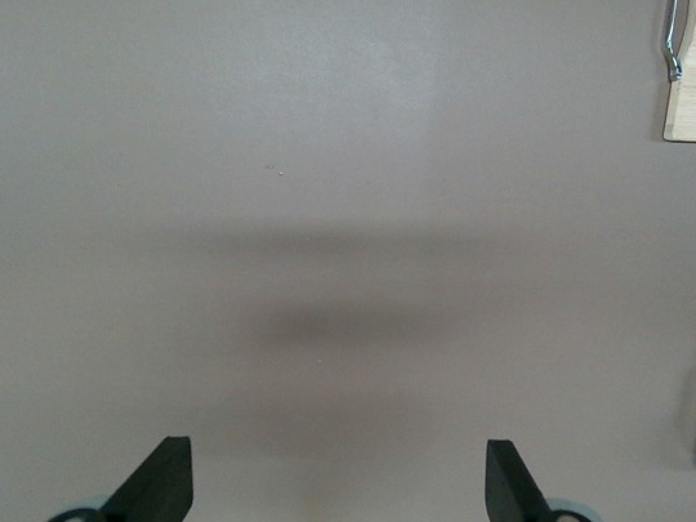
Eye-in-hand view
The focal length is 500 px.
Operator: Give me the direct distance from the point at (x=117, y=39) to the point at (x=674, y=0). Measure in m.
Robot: About 0.554 m.
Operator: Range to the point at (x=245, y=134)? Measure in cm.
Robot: About 51.7 cm.
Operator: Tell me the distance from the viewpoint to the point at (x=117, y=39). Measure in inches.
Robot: About 19.5 in.
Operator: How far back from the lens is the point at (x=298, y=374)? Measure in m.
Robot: About 0.578 m.
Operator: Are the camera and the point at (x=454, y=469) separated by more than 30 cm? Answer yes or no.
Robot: Yes.
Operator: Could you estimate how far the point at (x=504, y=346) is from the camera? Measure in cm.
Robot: About 57.0 cm.
